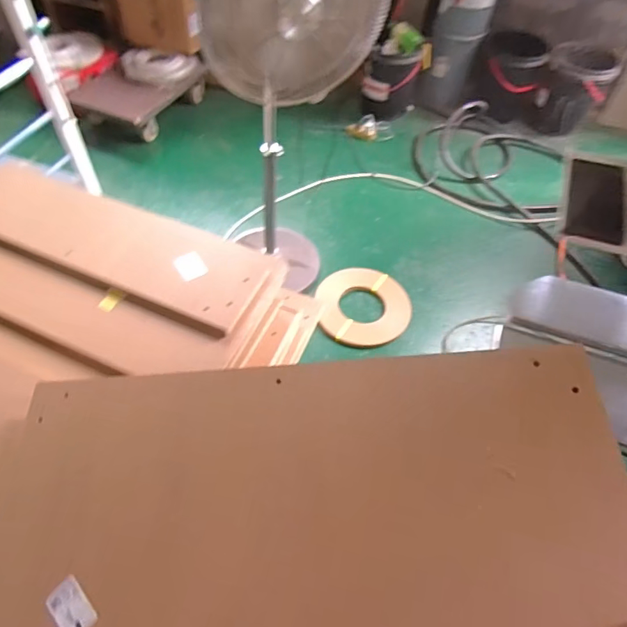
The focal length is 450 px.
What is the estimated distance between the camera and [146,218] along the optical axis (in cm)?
96.5

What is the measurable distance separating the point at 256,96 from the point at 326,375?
1.145 meters

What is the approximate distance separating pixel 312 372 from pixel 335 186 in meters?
1.889

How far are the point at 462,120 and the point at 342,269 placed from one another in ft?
4.029

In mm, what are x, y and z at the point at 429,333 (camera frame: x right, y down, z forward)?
(467, 86, 1898)

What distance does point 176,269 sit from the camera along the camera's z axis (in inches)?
34.02

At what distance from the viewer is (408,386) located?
0.591m

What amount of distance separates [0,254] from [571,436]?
118.0cm

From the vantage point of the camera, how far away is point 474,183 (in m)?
2.349

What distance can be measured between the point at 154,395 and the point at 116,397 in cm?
6.5

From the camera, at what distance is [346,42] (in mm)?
1252

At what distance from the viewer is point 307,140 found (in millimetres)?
2470

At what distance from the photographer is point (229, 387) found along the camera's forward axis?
22.41 inches

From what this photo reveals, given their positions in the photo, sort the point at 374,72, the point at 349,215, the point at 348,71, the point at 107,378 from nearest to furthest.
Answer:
the point at 107,378 → the point at 348,71 → the point at 349,215 → the point at 374,72

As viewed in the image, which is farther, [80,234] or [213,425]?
[80,234]

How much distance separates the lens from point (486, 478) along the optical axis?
1.788ft

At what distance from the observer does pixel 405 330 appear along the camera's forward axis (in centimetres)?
190.3

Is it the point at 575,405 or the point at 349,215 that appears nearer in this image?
the point at 575,405

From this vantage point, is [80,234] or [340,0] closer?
[80,234]

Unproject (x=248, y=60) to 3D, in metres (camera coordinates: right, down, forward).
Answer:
(-0.192, -0.733, 1.327)

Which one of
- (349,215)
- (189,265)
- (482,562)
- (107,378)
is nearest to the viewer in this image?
(482,562)

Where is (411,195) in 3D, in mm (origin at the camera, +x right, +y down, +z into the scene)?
(473, -574, 2294)

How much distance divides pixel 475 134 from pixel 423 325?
1.228 metres
